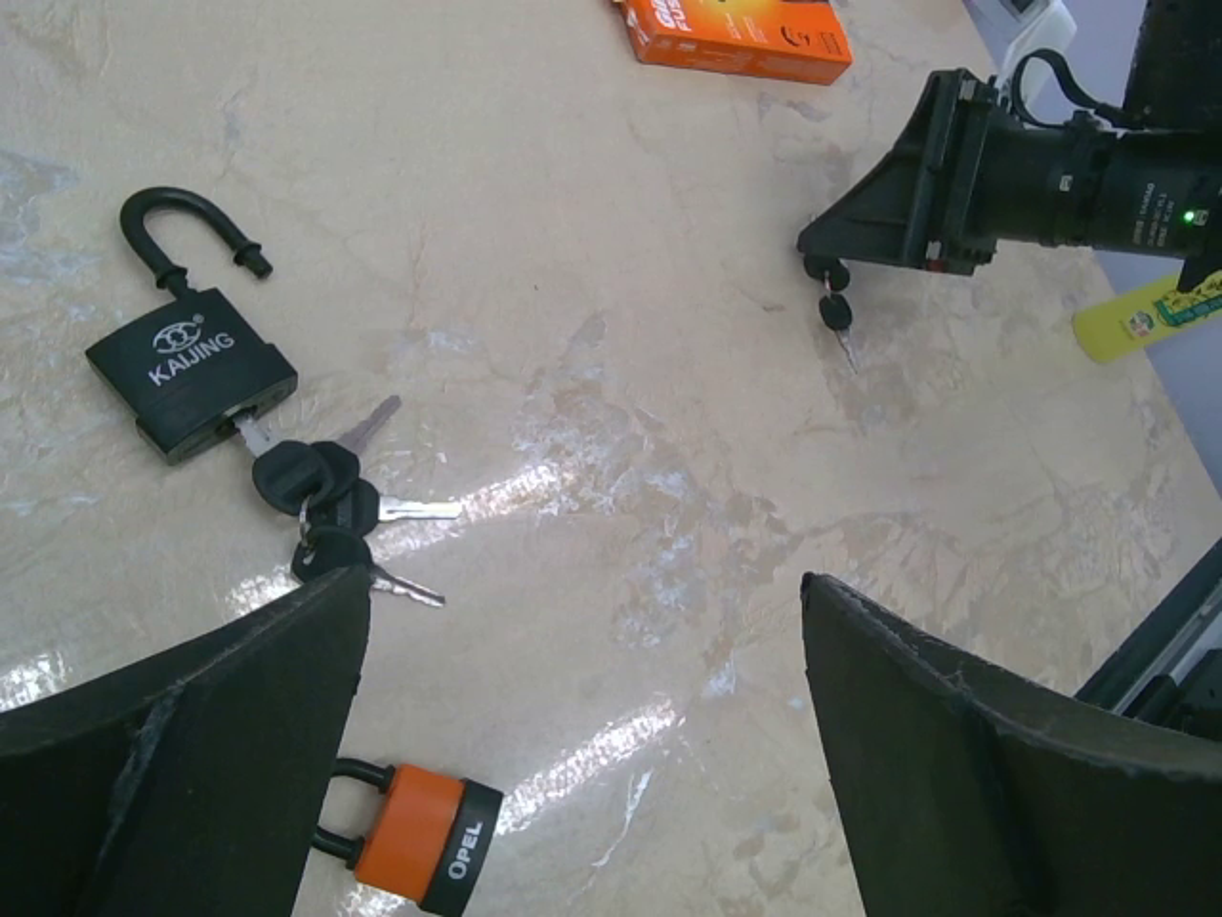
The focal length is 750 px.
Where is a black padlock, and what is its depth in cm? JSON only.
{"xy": [193, 373], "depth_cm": 27.1}
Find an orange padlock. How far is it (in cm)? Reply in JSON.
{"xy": [411, 849], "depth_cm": 26.5}
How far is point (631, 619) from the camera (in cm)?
35.5
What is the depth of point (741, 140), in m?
0.49
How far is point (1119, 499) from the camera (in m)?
0.58
